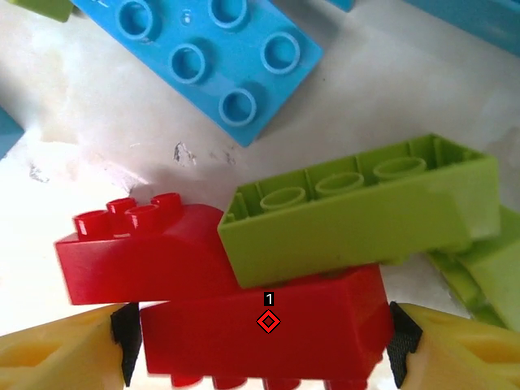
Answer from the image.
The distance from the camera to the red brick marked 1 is 7.9 cm.
